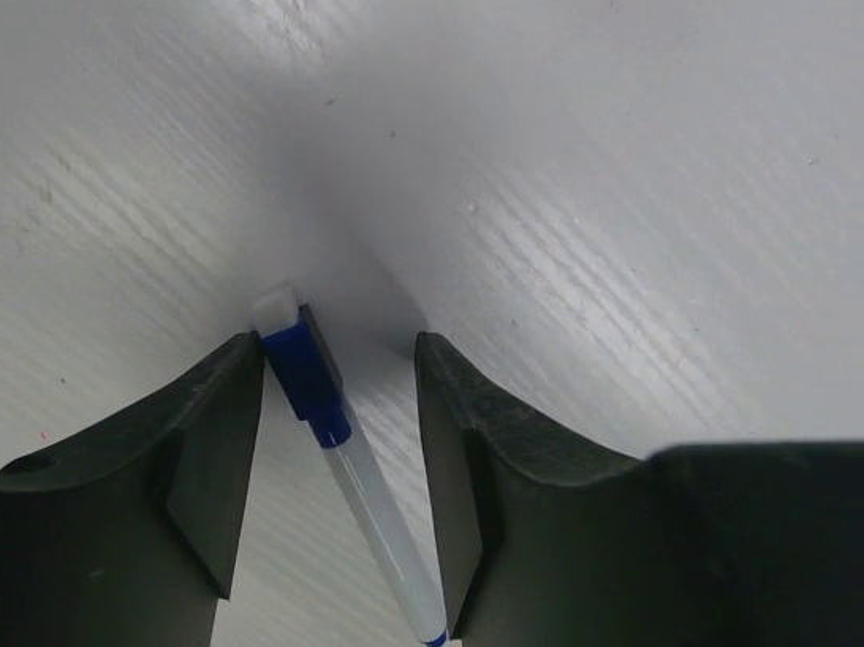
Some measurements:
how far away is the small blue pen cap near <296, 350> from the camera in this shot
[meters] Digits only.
0.143
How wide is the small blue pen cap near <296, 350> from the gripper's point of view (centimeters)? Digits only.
1.3
